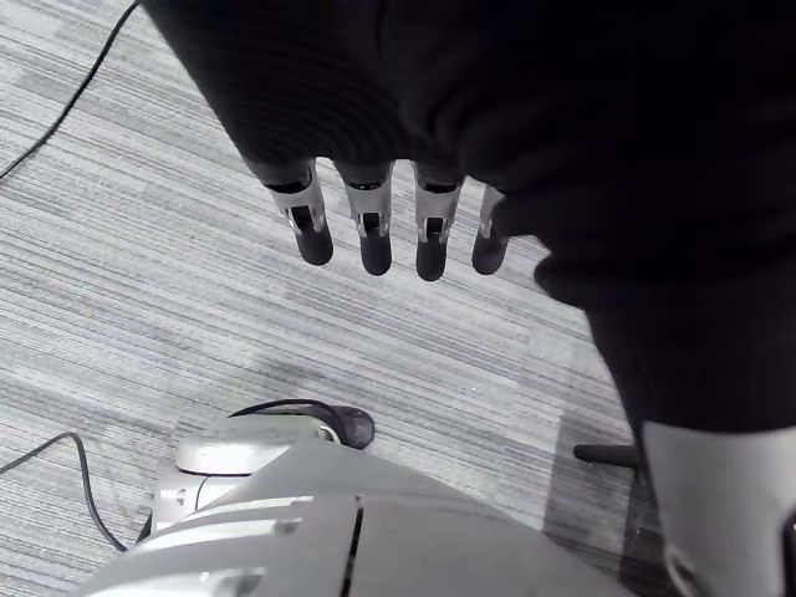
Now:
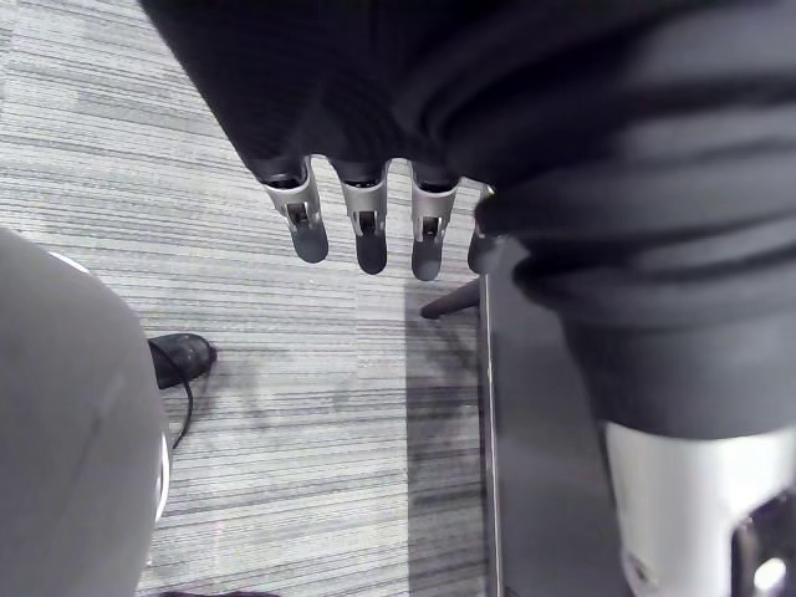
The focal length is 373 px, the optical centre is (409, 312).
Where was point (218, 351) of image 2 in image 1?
[376, 432]
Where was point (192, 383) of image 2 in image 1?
hidden
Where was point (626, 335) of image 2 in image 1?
on the gripper
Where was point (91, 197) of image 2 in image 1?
[323, 275]
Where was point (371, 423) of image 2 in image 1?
hidden
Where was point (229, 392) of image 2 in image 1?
hidden
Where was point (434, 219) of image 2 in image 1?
on the gripper
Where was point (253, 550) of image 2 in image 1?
out of view
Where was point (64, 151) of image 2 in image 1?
hidden
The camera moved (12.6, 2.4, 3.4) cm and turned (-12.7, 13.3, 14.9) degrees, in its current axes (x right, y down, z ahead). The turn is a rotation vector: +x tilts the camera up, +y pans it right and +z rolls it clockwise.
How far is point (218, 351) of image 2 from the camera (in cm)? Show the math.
In image 1: (376, 432)
Lens distortion: small
With the camera's turn undone = (376, 432) rotated by (12.7, -13.3, -14.9) degrees = (312, 364)
Disparity in x = 312 - 218 = 94 px
Pixels from centre = 312 - 409 = -97 px
Depth = (focal length × move right - pixels from centre × move ahead) / disparity = (373 × 12.6 - (-97) × 3.4) / 94 = (4699.8 - (-329.8)) / 94 = 5029.6 / 94 = 53.5 cm
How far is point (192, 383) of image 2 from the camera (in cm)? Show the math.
In image 1: hidden, so can't triangulate
Estimated depth ≈ 51.5 cm
